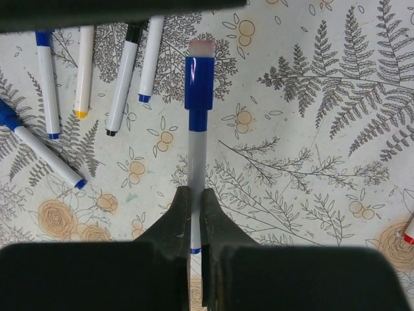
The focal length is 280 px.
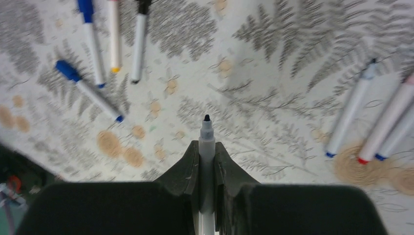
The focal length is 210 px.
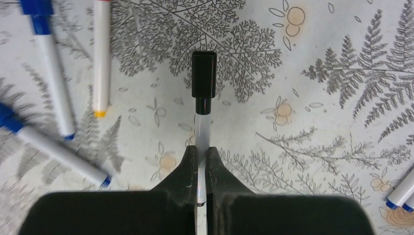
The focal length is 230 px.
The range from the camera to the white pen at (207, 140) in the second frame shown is 0.118 metres.
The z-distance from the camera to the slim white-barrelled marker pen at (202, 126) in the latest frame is 0.131 metres.
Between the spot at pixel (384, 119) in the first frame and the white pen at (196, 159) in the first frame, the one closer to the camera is the white pen at (196, 159) in the first frame.
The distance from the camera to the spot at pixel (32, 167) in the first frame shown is 0.242 metres.
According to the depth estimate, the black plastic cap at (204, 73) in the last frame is 0.118 metres from the camera.
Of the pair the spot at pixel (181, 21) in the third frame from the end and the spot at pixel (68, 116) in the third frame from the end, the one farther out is the spot at pixel (68, 116) in the third frame from the end.
